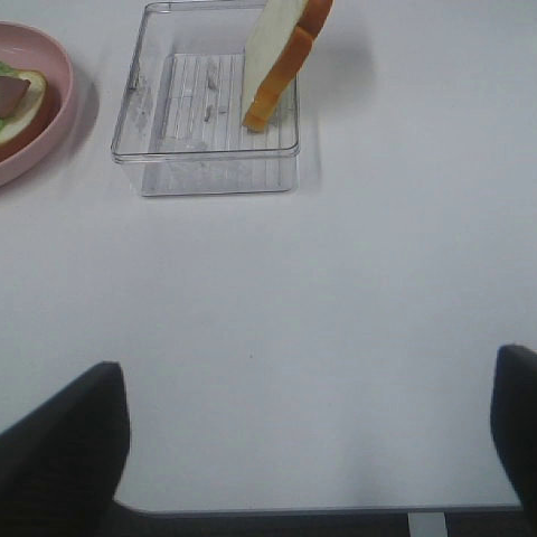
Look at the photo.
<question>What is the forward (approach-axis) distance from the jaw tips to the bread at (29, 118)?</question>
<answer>Still 36.0 cm.</answer>
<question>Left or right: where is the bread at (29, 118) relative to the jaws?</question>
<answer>left</answer>
